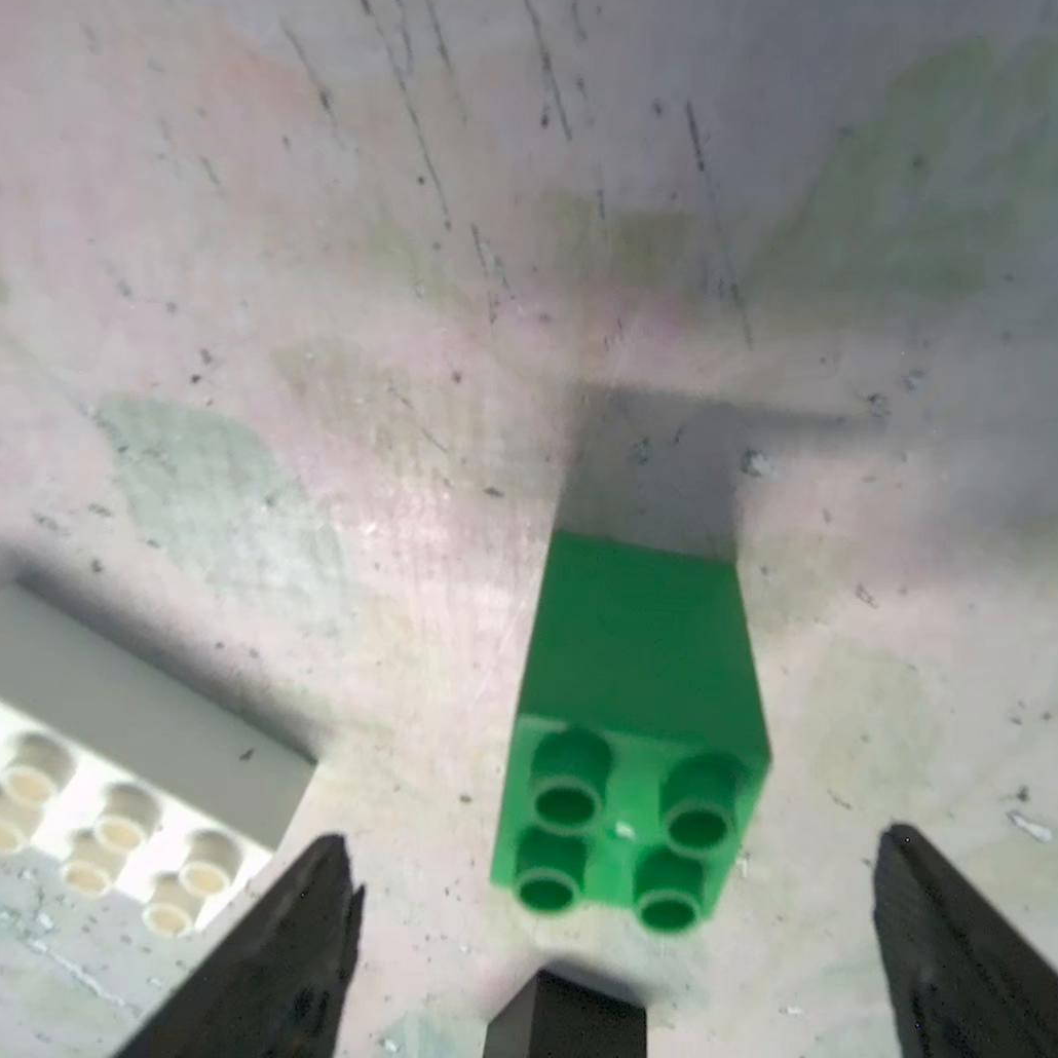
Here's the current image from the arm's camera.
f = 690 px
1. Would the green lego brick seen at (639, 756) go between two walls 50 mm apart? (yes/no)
yes
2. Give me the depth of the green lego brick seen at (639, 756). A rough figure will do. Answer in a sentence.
That's 84 mm.
